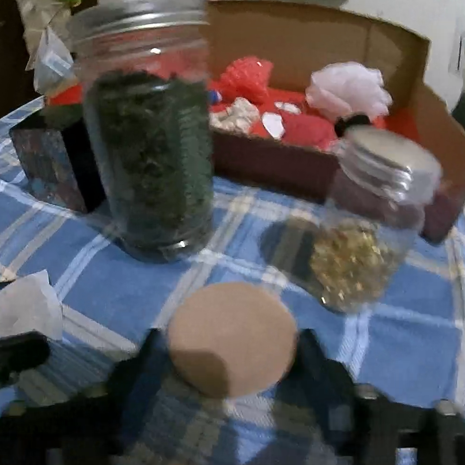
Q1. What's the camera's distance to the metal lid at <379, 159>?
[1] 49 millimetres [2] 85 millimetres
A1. [2]

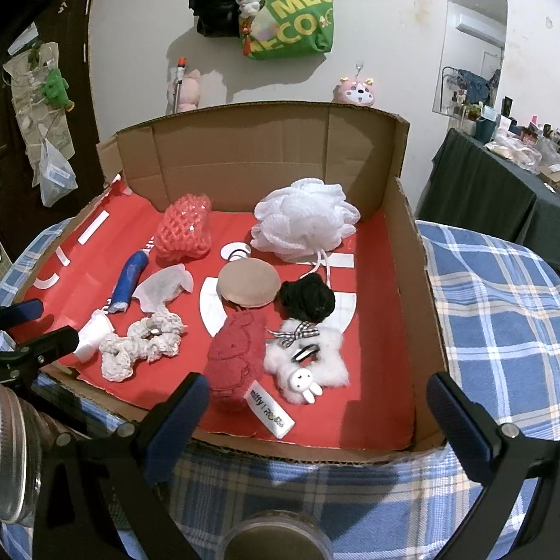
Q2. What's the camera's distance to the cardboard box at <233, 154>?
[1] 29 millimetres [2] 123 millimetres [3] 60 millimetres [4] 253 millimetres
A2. [4]

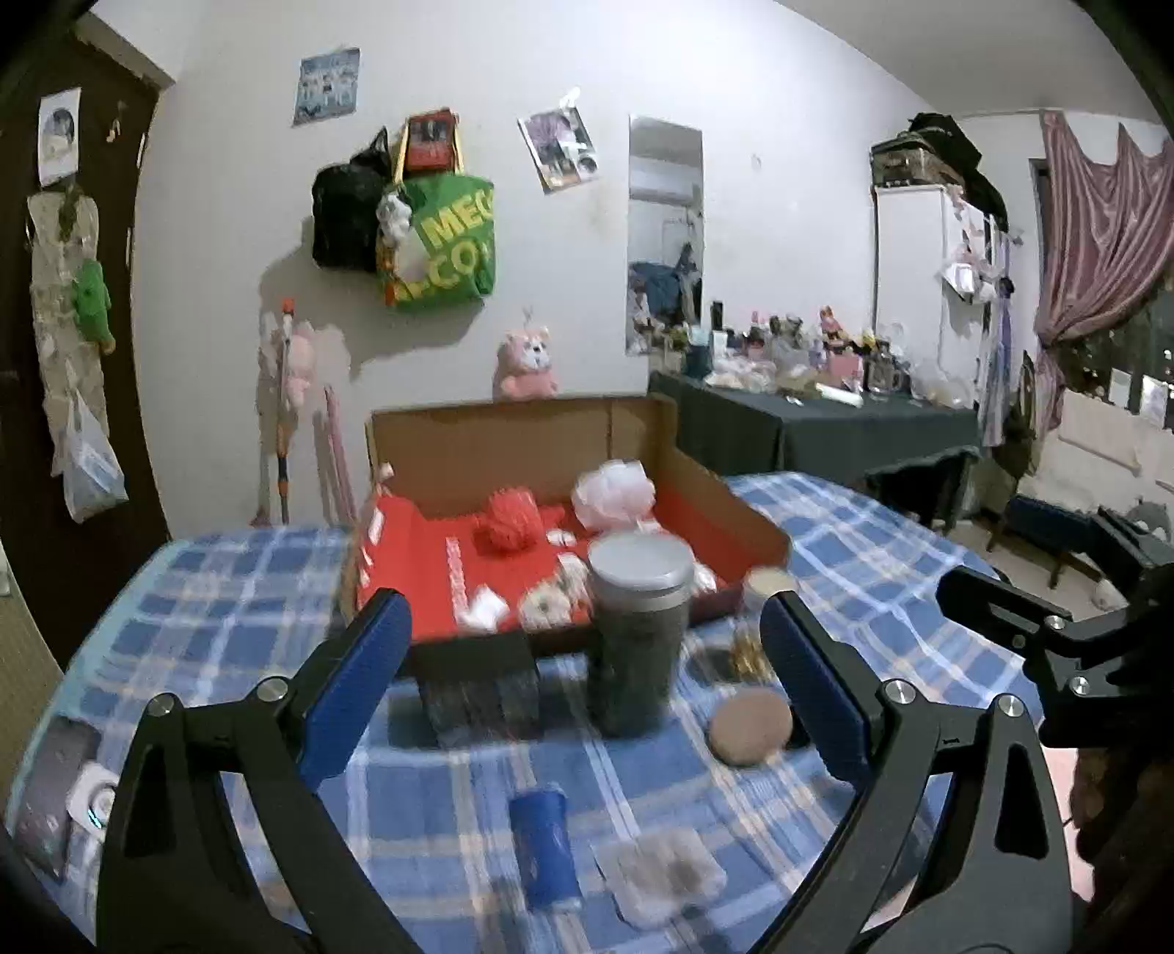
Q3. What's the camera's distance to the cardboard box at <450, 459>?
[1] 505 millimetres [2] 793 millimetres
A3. [1]

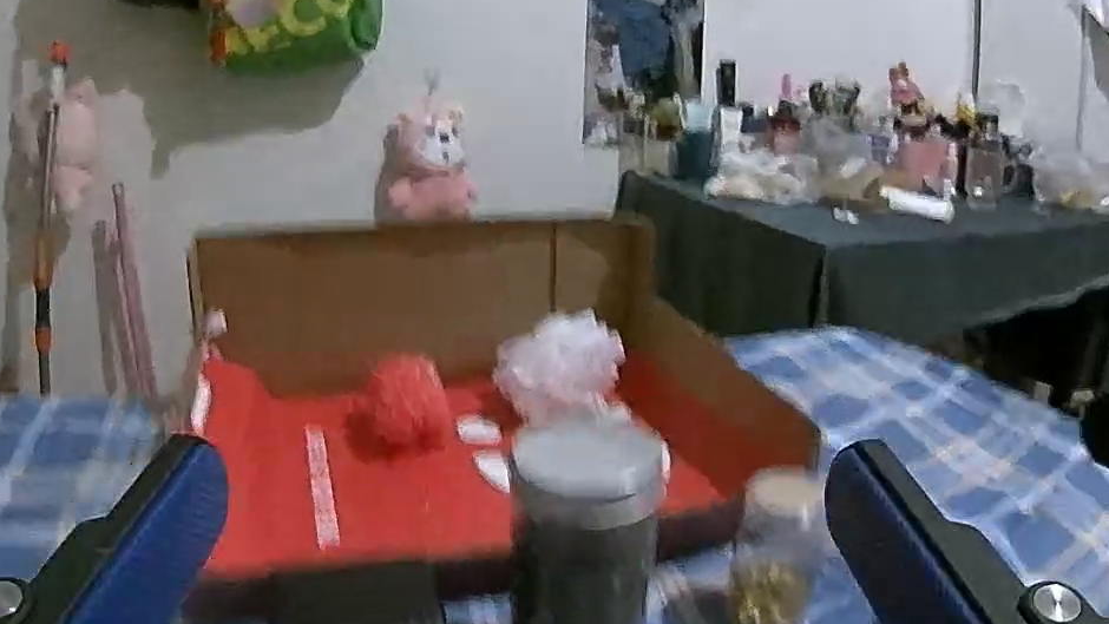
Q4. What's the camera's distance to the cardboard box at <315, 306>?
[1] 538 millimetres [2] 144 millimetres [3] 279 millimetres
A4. [1]

